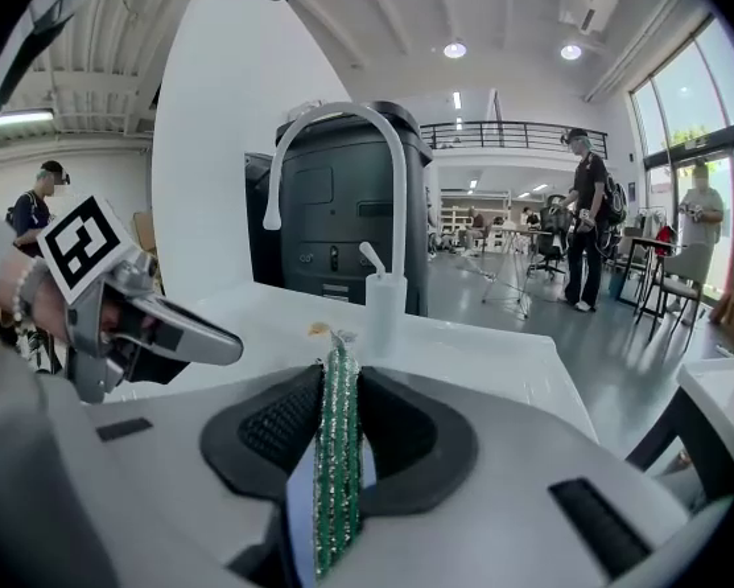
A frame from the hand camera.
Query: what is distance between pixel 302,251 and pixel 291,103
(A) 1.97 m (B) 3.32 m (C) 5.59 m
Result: (A) 1.97 m
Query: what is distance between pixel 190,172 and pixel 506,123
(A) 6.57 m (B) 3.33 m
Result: (A) 6.57 m
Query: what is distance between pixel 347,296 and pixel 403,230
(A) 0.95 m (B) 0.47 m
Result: (B) 0.47 m
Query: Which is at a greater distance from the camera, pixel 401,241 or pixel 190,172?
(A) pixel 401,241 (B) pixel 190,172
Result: (B) pixel 190,172
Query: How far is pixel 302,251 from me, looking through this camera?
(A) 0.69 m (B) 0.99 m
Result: (A) 0.69 m
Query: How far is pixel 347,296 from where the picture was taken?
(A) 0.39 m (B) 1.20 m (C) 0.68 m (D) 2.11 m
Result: (C) 0.68 m
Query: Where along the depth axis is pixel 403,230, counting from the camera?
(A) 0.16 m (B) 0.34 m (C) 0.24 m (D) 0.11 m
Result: (C) 0.24 m
